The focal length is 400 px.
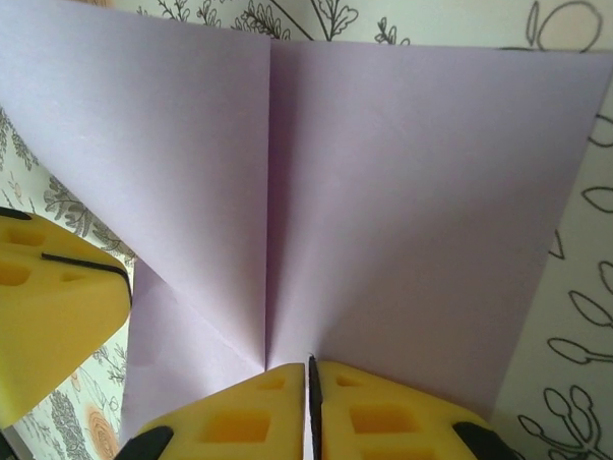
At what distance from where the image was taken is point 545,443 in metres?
0.064

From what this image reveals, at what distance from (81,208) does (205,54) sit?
0.117 metres

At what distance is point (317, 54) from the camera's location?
0.075 metres

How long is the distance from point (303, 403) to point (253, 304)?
0.030 meters

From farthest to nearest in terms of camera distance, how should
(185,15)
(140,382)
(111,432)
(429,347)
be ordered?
1. (111,432)
2. (140,382)
3. (185,15)
4. (429,347)

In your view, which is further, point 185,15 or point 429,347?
point 185,15

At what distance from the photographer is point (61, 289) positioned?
0.316ft

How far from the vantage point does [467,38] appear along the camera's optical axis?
58 mm

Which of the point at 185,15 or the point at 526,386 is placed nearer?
the point at 526,386

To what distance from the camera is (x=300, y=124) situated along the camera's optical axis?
0.081m

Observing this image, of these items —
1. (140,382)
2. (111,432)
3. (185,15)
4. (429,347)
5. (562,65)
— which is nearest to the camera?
(562,65)

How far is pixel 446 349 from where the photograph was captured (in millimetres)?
72

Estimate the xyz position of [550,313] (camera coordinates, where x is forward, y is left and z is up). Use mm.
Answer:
(60, -37, -13)

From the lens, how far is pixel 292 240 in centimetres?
8.9

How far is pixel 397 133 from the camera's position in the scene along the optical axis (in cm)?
6.9

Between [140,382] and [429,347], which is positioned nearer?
[429,347]

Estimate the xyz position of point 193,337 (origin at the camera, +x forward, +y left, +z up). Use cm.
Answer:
(11.5, 3.3, -3.1)

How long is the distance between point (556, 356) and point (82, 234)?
169 mm

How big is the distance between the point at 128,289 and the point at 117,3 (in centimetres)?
8.2

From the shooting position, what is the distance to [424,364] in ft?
0.247

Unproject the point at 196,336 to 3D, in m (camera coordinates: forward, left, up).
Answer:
(0.115, 0.032, -0.031)

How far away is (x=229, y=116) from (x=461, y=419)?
0.219 ft
